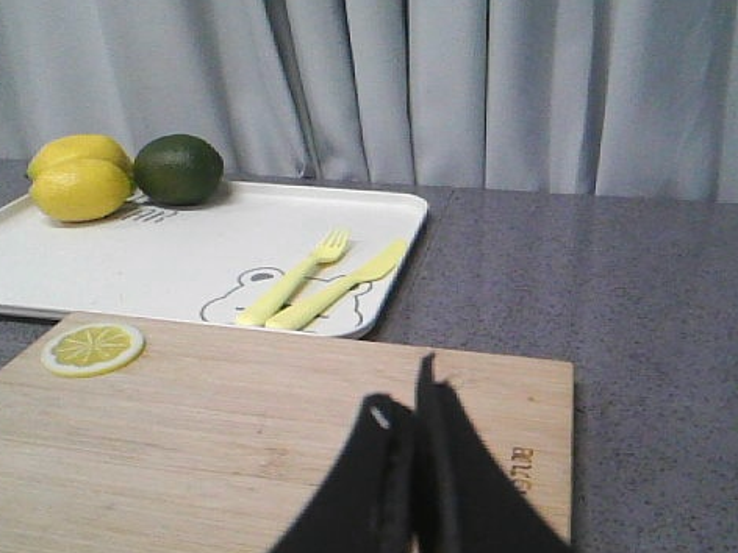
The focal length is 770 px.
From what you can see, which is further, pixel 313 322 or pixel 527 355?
pixel 313 322

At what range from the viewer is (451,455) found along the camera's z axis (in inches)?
3.63

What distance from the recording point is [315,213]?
710 millimetres

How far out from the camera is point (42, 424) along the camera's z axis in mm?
418

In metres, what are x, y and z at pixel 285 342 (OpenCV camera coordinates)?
(-0.052, 0.041, 0.482)

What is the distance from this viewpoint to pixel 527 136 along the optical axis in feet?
2.42

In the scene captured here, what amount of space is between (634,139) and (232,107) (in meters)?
0.41

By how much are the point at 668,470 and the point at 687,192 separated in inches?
16.19

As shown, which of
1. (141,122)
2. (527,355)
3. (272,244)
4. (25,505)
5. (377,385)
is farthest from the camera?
(141,122)

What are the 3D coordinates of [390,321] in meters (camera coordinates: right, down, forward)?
(0.015, 0.031, 0.535)

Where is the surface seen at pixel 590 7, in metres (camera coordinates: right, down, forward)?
(0.196, -0.239, 0.669)

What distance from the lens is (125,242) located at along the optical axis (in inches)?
25.95

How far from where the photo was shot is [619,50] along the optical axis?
674 millimetres

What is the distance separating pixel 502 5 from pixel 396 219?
21.3 cm

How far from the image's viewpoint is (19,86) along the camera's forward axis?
33.92 inches

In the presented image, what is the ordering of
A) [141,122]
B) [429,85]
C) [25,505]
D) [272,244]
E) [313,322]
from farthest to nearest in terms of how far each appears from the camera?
[141,122] → [429,85] → [272,244] → [313,322] → [25,505]

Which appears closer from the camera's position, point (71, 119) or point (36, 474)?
point (36, 474)

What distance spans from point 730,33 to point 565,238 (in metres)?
0.23

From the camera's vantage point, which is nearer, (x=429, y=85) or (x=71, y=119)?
(x=429, y=85)

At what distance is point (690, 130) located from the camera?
0.70 m

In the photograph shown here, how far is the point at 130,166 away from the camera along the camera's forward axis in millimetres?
739

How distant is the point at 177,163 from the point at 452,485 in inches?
25.70
